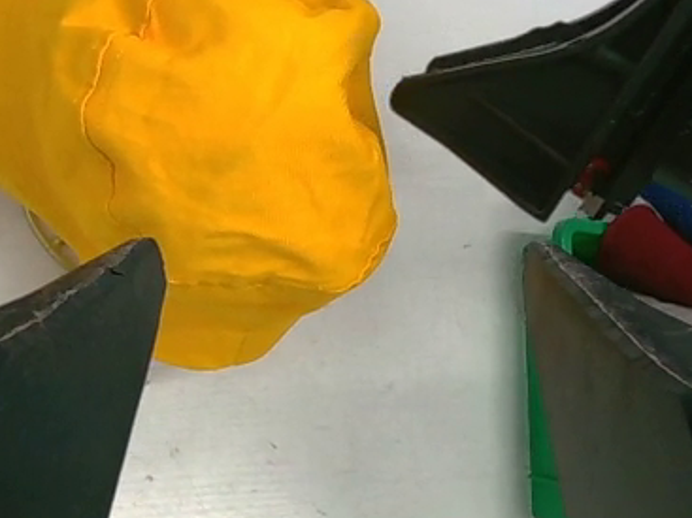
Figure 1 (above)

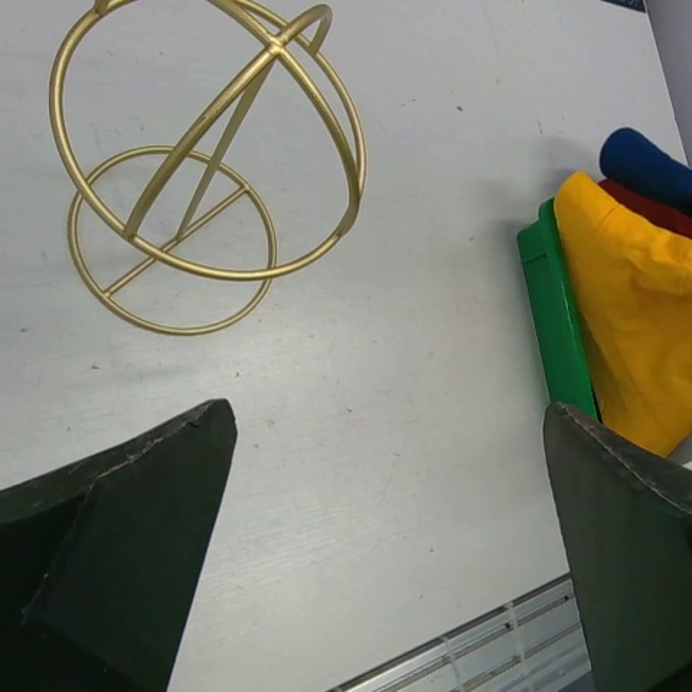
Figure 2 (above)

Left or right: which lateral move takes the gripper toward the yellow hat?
right
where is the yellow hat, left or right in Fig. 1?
left
